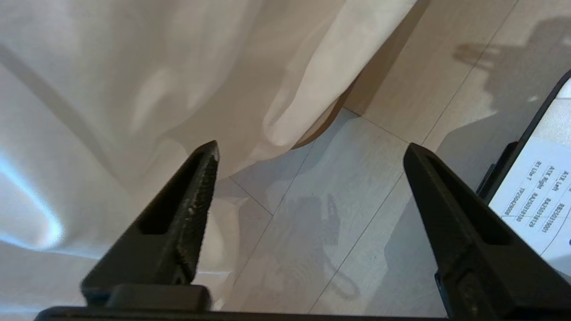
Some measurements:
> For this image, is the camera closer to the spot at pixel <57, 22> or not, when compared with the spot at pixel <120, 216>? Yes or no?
Yes.
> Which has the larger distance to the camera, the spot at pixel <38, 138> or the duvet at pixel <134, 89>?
The duvet at pixel <134, 89> is the farther one.
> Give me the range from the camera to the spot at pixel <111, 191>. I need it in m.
Looks like 0.125 metres.
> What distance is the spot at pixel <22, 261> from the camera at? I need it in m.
I'd say 0.124 metres.
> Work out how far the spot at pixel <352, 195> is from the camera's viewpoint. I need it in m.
It's about 0.603 metres away.
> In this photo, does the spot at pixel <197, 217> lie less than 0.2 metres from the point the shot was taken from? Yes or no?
Yes.
